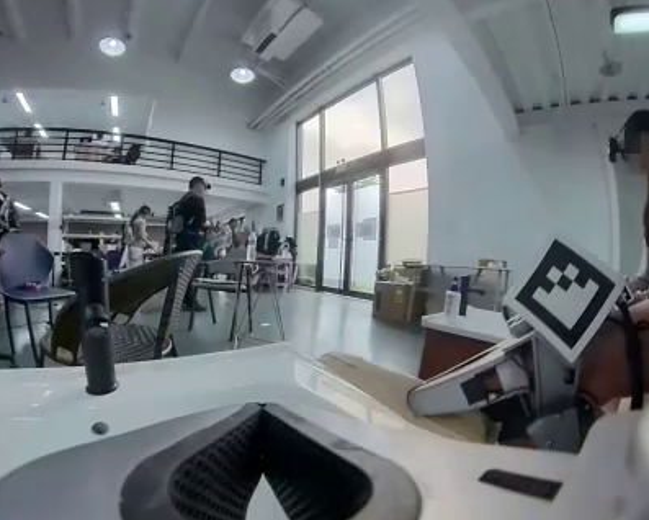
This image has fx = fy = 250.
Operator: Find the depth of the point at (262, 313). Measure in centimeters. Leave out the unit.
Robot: 289.9
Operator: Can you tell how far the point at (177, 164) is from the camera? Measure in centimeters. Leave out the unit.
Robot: 500.8
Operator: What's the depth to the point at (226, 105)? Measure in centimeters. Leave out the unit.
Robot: 572.6
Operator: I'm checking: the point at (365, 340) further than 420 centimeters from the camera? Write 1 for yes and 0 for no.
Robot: 0
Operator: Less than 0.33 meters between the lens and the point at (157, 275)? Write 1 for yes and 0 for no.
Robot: 0
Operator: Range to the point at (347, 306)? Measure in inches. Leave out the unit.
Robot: 155.8
